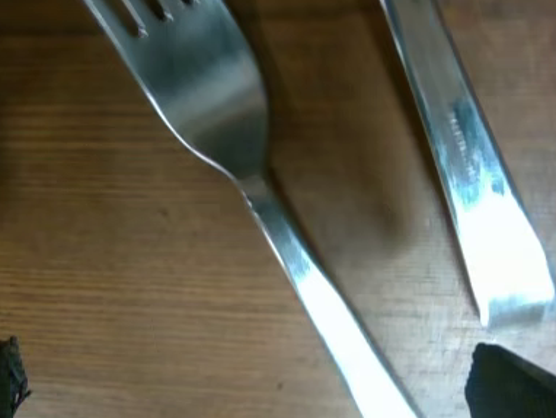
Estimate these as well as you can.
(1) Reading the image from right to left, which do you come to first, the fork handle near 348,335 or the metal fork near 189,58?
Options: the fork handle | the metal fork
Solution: the fork handle
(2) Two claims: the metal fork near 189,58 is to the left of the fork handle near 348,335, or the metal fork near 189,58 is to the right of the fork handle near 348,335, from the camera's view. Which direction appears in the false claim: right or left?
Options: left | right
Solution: right
